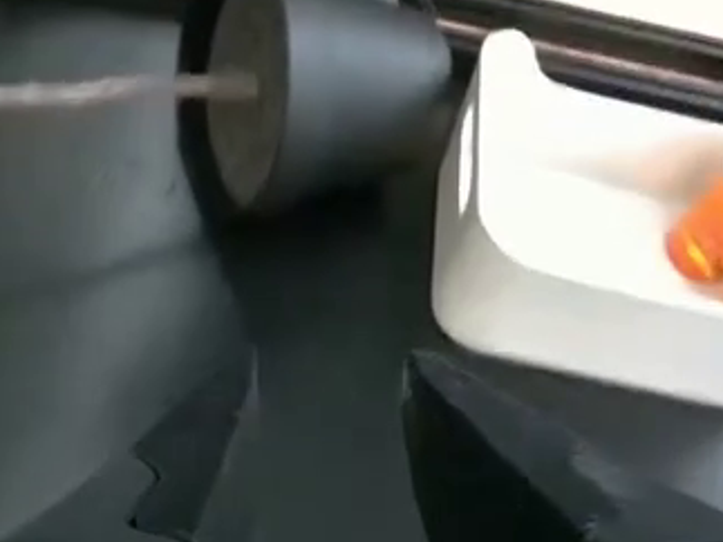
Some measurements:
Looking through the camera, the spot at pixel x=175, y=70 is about 38.6cm away.
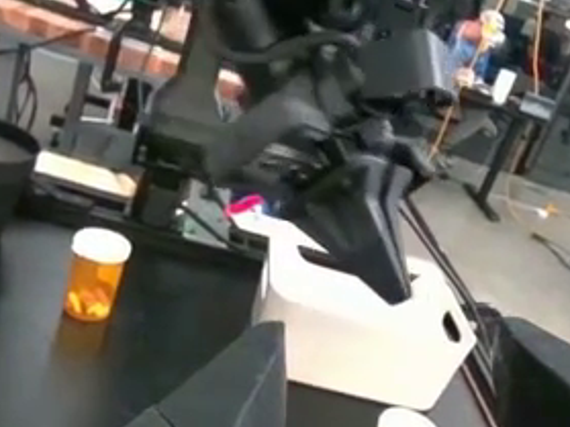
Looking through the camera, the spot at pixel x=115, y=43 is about 167.4cm away.
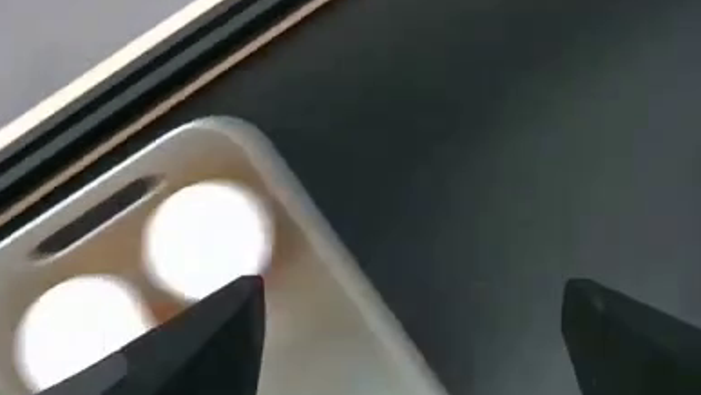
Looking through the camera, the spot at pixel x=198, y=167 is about 24.6cm away.
